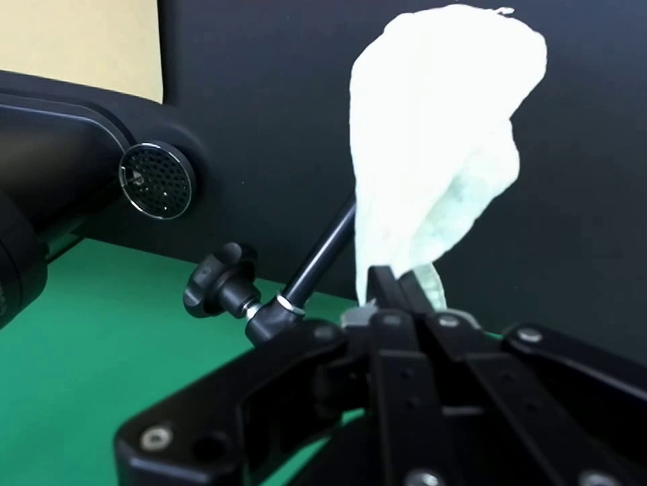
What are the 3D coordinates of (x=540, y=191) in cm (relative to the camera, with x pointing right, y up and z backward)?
(21.5, 5.1, -50.0)

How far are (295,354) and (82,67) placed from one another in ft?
1.753

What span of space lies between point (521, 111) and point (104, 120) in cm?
43.5

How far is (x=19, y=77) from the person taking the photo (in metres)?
0.548

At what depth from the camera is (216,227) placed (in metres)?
0.599

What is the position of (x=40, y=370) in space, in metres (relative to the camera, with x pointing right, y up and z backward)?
(-0.310, -0.139, -0.529)

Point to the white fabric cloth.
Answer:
(439, 121)

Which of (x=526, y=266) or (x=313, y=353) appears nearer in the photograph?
(x=313, y=353)

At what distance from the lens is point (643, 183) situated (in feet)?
1.562

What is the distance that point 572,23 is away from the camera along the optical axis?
0.423m

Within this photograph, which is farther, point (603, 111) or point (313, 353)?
point (603, 111)

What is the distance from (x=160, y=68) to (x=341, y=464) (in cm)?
51.1

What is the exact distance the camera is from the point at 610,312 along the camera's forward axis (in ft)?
1.804

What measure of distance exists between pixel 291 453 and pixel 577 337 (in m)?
0.550

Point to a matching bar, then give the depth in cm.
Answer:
[618,383], 10.6 cm

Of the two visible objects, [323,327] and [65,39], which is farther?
[65,39]

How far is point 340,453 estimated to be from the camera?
86mm

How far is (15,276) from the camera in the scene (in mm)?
378

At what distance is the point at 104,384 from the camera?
0.522 m
